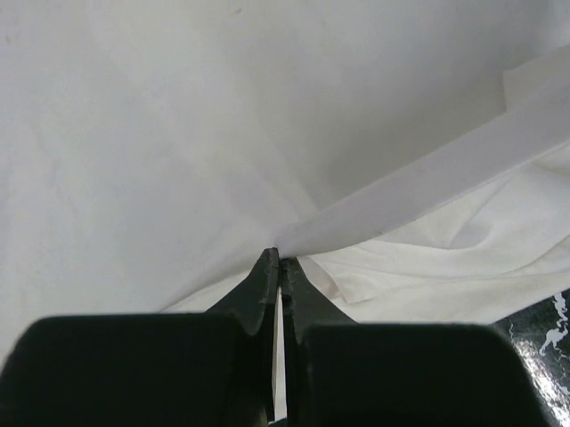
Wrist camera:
Please verify whether the lens is less than 100 mm from the point at column 295, row 91. True or false?
False.
distance from the point at column 498, row 213 to the point at column 340, row 165? Measure in millimeters. Number only.
91
How much is the distance from the point at column 393, row 14 to the point at column 496, row 60? Measure in millimeters. Number only.
60
What's the range from the camera to the point at column 373, row 277? Measure in millimeters. Number only.
206
The point at column 373, row 277 and the point at column 295, row 91: distance? Measure in millimeters. Number only.
119
Estimate the distance from the camera to the point at column 514, row 221. Measure in millimeters. Number only.
189
Tell me how far into the scene the point at column 496, row 60 sits, measured from the camera. Measure in millimeters. Number only.
181
camera to the point at column 498, row 213 distance pls
Measure in millimeters. Number only.
190
